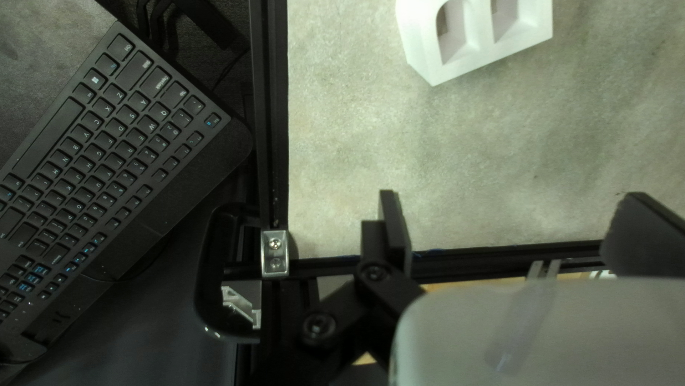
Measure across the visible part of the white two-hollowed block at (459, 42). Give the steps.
Physical span ≈ 6.7 cm
Endpoints: (402, 42), (538, 42)
Span in the image = 538 - 402 = 136 px
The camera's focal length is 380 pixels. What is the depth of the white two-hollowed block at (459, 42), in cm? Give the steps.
Depth = focal length · physical span / span in the image = 380 · 6.7 / 136 = 18.7 cm
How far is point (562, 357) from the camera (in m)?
0.065
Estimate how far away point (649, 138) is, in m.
0.289
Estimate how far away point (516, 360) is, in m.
0.065
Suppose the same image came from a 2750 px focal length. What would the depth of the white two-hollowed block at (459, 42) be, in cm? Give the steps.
Depth = focal length · physical span / span in the image = 2750 · 6.7 / 136 = 135.5 cm
